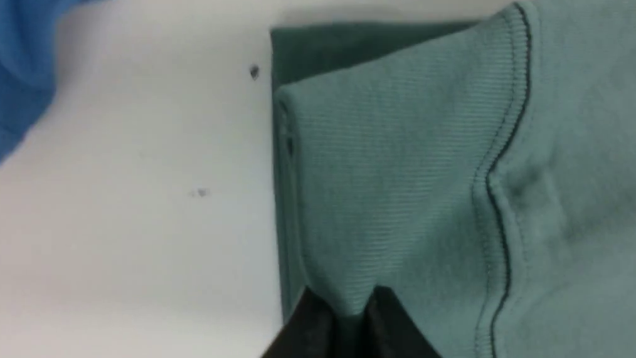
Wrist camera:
Seen from the camera, the surface at (170, 16) lies at a depth of 19.0 centimeters.
Seen from the camera, the surface at (27, 301) lies at a depth of 20.5 centimeters.
The surface at (122, 26) has a depth from the camera of 19.2 centimeters.
From the lens, the surface at (162, 57) is about 19.2 centimeters away.
In this image, the depth of the surface at (55, 290) is roughly 20.4 centimeters.
The estimated depth of the surface at (298, 23) from the camera is 18.5 centimeters.
